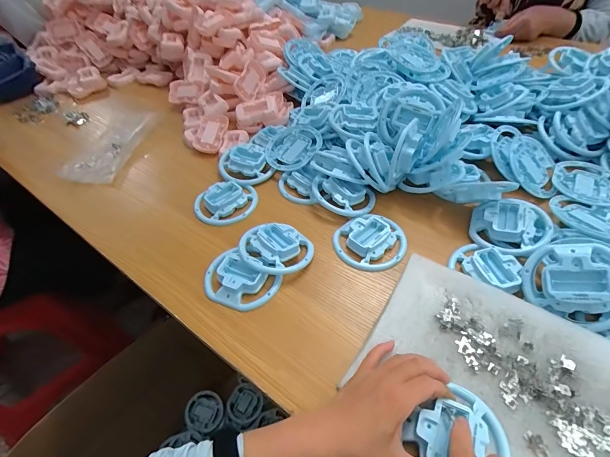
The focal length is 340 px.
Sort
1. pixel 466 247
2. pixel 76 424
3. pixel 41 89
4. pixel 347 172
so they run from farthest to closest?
pixel 41 89 > pixel 76 424 > pixel 347 172 > pixel 466 247

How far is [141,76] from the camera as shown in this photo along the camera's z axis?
917 mm

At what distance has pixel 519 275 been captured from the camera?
16.66 inches

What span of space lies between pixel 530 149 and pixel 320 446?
549mm

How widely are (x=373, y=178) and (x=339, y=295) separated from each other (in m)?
0.190

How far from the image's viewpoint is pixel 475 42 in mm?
900

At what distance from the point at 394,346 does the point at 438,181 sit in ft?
0.886

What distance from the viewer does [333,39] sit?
1.001 m

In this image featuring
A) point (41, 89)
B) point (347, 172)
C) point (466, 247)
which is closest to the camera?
point (466, 247)

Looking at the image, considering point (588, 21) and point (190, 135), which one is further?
point (588, 21)

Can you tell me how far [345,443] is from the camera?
0.288 m

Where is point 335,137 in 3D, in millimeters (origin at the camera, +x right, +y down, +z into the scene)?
(57, -169, 623)

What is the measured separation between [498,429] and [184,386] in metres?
0.835

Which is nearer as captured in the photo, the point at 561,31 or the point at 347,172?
the point at 347,172

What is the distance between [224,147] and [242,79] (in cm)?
16.5

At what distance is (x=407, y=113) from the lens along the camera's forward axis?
553mm

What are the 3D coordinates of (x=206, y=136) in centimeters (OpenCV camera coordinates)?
(-19.4, -18.1, 66.6)

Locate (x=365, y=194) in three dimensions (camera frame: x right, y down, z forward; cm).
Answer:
(9.8, -5.5, 54.7)

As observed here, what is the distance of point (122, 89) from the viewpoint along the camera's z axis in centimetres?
88.4

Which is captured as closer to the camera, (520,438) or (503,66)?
(520,438)

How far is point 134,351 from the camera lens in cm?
78.2

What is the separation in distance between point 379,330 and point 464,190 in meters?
0.235

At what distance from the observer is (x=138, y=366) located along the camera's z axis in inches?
31.88
